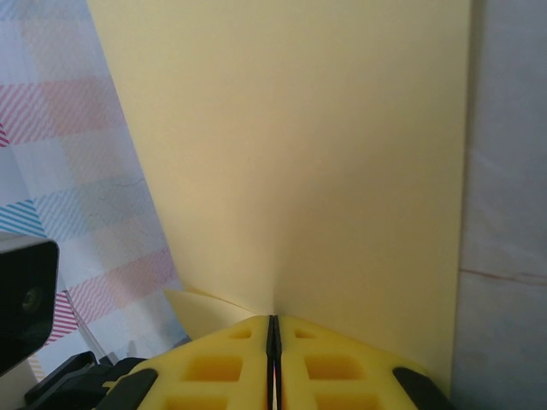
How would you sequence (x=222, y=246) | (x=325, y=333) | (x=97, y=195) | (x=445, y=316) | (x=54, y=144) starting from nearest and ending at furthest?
1. (x=445, y=316)
2. (x=325, y=333)
3. (x=222, y=246)
4. (x=97, y=195)
5. (x=54, y=144)

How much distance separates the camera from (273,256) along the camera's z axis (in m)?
0.083

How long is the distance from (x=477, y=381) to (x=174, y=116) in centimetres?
8.9

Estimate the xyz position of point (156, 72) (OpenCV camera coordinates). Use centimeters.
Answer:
(-3.1, -3.6, 9.1)

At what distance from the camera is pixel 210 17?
0.070 metres

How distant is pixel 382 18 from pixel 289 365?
2.39 inches

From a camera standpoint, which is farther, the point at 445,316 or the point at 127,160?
the point at 127,160

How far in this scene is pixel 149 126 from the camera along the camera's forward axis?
0.103 meters

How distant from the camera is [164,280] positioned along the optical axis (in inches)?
6.25

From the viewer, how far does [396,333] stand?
6.4cm

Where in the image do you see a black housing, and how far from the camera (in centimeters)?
(26, 291), 11.4 centimeters

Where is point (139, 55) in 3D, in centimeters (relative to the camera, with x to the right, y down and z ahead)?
(-3.6, -4.2, 9.3)

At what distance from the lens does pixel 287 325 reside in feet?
0.266

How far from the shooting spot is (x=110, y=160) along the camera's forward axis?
159 millimetres

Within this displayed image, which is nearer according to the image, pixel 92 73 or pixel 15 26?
pixel 92 73

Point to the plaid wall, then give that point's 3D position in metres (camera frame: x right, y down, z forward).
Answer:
(78, 112), at (-0.099, -0.049, 0.172)

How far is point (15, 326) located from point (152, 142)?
7.7cm

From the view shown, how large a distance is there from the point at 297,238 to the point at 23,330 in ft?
0.346

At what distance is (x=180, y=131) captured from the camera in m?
0.093
